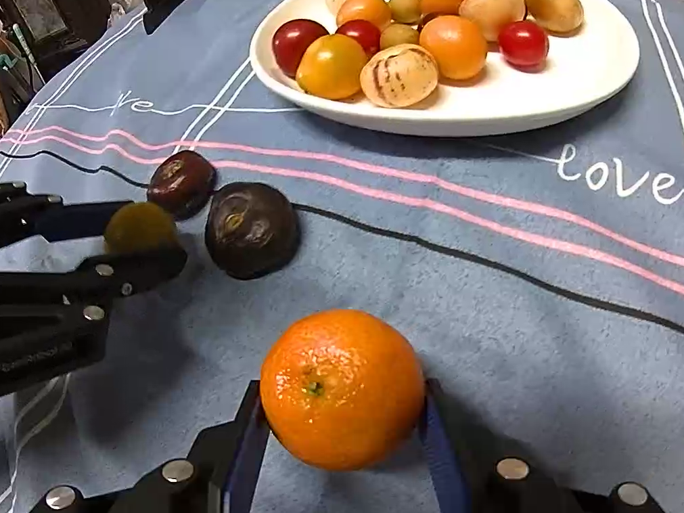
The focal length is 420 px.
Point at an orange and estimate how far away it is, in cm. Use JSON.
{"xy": [343, 380], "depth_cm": 9.8}
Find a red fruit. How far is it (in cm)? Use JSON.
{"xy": [298, 34], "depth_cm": 21.7}
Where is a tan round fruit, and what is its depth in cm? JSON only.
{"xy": [403, 74], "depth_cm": 18.7}
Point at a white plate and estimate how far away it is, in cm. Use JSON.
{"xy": [587, 68], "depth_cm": 19.8}
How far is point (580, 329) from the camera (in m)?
0.141
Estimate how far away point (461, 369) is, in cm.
14.7
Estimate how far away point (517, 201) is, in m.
0.173
